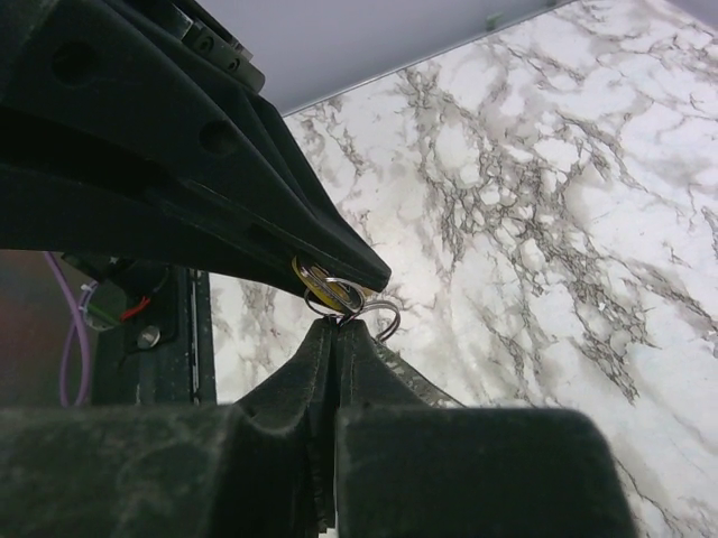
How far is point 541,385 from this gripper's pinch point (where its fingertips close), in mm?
304

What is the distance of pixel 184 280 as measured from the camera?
0.568m

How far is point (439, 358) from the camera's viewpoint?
1.406 feet

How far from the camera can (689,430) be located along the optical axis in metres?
0.344

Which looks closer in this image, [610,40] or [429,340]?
[429,340]

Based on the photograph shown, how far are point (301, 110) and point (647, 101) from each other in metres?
0.472

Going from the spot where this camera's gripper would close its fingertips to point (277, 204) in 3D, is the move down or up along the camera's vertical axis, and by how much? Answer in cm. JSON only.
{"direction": "up", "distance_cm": 3.8}

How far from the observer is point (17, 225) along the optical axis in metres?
0.085

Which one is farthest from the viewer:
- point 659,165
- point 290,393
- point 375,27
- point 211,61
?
point 375,27

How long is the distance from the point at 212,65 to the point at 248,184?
37 mm

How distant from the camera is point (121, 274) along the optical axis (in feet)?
1.706

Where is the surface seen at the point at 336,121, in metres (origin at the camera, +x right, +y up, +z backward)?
(-0.039, 0.224, -0.654)

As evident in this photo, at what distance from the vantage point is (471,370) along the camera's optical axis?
414 millimetres

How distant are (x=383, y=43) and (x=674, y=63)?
40.1 cm

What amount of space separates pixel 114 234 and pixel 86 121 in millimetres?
29

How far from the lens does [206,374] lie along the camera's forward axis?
494mm

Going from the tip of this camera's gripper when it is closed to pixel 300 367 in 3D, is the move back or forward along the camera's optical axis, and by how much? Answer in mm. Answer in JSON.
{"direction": "back", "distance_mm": 51}

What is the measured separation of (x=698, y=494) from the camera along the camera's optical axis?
323mm

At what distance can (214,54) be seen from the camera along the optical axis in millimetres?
123

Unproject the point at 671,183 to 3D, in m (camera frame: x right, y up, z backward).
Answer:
(0.325, 0.094, -0.458)

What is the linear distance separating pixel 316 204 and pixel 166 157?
0.067 meters

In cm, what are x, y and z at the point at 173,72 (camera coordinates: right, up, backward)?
(-3.7, 3.9, -8.5)

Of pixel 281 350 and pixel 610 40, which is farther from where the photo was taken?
pixel 610 40

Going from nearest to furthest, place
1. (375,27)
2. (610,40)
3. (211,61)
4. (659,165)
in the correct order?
(211,61), (659,165), (610,40), (375,27)

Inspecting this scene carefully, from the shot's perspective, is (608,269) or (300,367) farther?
(608,269)

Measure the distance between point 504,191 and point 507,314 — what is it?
0.157 m

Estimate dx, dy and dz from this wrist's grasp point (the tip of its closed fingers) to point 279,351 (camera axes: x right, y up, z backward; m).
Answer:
(-0.084, -0.067, -0.330)
